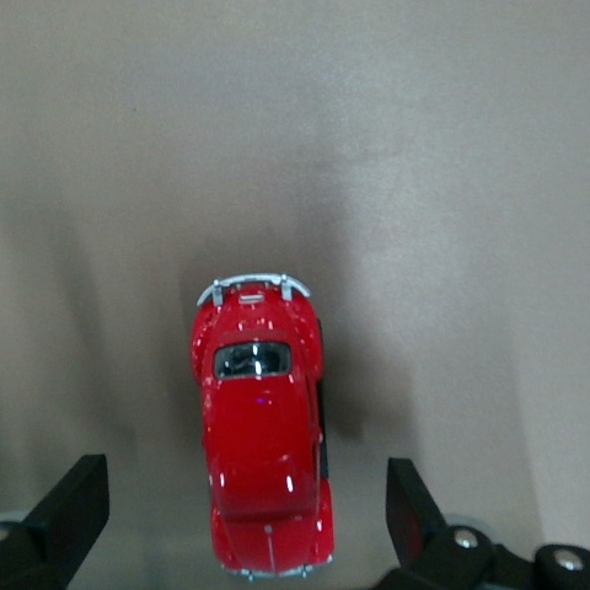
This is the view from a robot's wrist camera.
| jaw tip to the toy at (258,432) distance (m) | 0.04 |
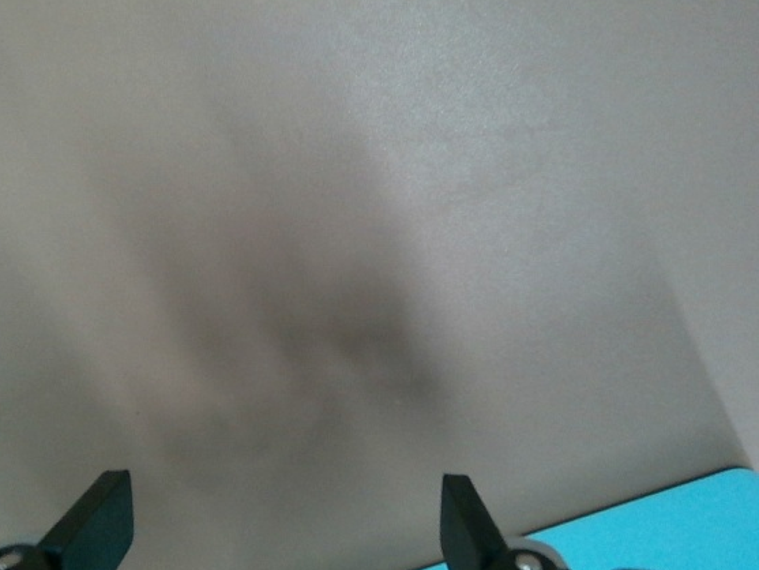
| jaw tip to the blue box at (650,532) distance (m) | 0.21 |
